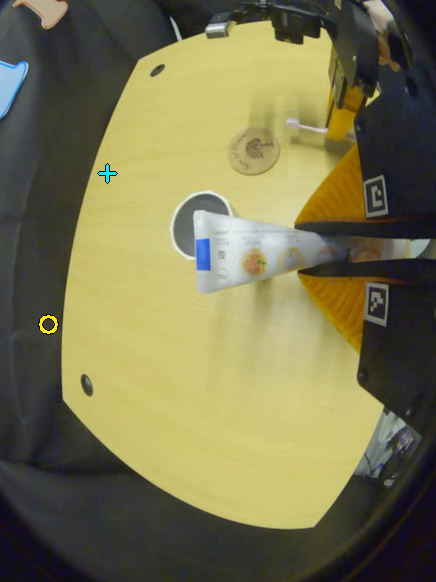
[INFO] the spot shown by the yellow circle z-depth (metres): 0.507
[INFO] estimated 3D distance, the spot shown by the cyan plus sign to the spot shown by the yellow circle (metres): 0.478
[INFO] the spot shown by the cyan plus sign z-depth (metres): 0.496
